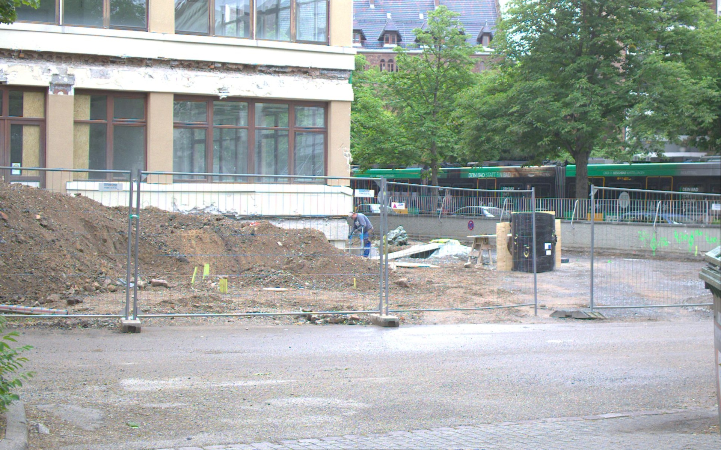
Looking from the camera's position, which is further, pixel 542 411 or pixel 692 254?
pixel 692 254

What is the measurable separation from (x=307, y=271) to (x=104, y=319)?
9.76 m

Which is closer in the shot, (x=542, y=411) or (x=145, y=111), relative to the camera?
(x=542, y=411)

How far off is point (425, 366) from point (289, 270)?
463 inches

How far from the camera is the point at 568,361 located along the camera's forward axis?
13499 millimetres

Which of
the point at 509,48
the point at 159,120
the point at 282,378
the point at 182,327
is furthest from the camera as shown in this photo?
the point at 509,48

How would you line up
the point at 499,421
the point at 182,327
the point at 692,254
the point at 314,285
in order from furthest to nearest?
1. the point at 692,254
2. the point at 314,285
3. the point at 182,327
4. the point at 499,421

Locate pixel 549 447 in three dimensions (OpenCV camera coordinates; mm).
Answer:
(1276, 1503, 8566)

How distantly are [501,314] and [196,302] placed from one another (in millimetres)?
4616

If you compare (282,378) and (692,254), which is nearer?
(282,378)

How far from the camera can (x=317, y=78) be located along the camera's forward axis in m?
38.9

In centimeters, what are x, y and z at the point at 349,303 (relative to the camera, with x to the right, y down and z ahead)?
(-14, 131, 2022)

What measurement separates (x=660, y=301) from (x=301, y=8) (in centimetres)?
1866

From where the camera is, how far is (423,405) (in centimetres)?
1027

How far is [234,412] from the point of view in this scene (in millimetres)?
9866

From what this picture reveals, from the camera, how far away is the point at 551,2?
47958 mm

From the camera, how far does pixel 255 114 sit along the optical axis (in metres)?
44.7

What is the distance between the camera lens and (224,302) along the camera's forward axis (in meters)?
19.4

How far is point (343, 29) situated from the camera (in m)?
39.3

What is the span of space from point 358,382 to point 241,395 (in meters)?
1.38

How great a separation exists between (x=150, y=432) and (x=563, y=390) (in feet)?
13.3

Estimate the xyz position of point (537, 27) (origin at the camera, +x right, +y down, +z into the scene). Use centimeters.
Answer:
(665, -712, 4776)

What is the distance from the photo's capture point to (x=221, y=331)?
1634 centimetres
